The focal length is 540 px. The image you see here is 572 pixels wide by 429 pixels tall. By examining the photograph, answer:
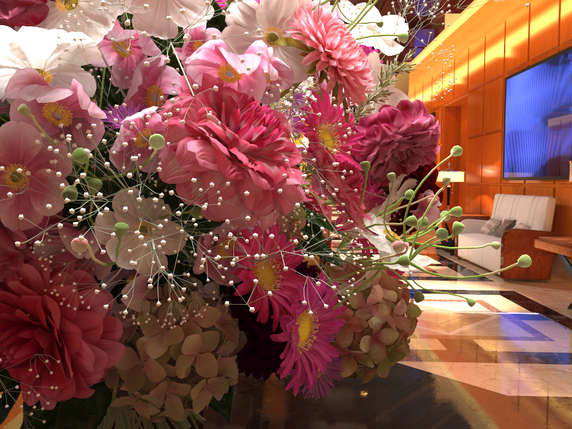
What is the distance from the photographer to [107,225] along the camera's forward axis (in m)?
0.36

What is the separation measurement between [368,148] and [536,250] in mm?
6061

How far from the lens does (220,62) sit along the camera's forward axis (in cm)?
38

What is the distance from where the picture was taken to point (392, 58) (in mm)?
9623

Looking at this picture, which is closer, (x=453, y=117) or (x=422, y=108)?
(x=422, y=108)

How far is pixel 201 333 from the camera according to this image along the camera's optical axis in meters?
0.41

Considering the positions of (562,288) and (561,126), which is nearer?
(562,288)

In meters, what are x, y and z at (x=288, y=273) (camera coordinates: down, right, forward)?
(0.05, 0.00, 0.46)

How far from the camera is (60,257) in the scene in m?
0.39

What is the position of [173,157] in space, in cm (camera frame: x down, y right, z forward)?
(-4, -7, 34)

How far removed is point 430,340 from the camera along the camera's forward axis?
113cm

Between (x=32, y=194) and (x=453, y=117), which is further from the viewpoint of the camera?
(x=453, y=117)

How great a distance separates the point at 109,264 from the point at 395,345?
0.28 m

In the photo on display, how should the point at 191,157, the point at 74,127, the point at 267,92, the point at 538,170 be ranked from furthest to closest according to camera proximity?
the point at 538,170
the point at 267,92
the point at 74,127
the point at 191,157

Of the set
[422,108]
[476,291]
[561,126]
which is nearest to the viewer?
[422,108]

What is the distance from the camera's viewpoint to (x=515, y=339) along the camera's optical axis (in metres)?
1.14

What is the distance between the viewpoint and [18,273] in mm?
379

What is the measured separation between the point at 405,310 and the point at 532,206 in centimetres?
642

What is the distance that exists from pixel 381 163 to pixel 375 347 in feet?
0.58

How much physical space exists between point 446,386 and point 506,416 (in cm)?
12

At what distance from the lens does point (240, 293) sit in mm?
413

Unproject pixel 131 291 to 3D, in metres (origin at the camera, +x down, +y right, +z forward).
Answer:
(0.06, -0.12, 0.41)

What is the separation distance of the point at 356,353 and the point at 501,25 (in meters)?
8.60
